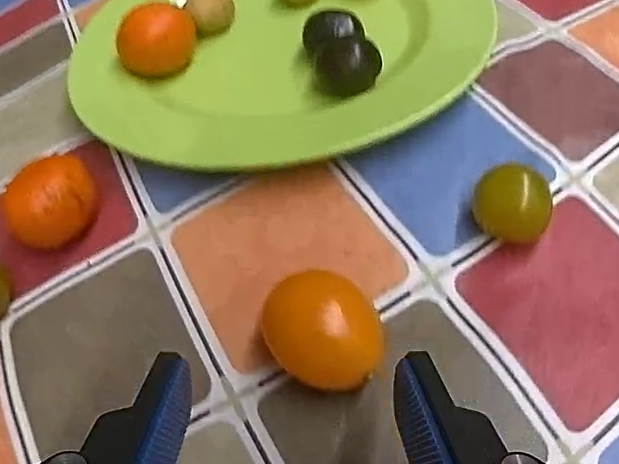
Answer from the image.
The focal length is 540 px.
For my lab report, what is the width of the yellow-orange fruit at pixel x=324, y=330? 3.8cm
